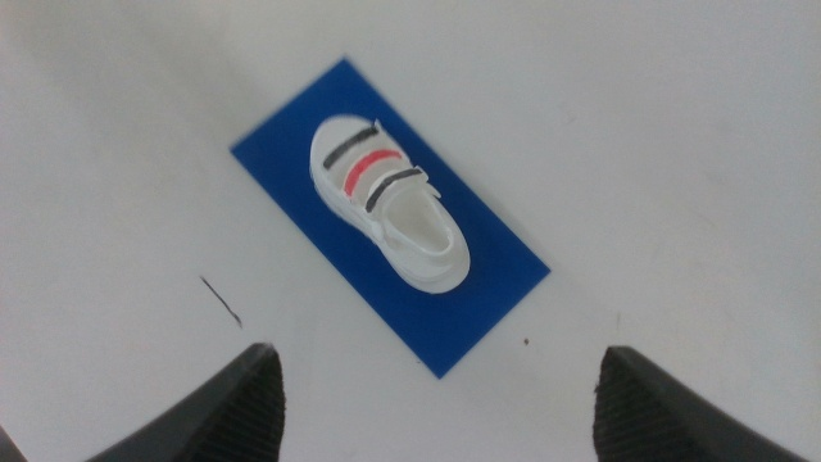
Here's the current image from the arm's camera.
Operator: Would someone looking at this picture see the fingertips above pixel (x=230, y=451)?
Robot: yes
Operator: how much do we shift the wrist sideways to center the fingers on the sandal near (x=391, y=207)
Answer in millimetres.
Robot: left: 18 mm
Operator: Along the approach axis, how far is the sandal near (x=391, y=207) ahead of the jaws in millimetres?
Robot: 216 mm
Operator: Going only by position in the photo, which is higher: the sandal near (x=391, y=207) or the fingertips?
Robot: the sandal near (x=391, y=207)
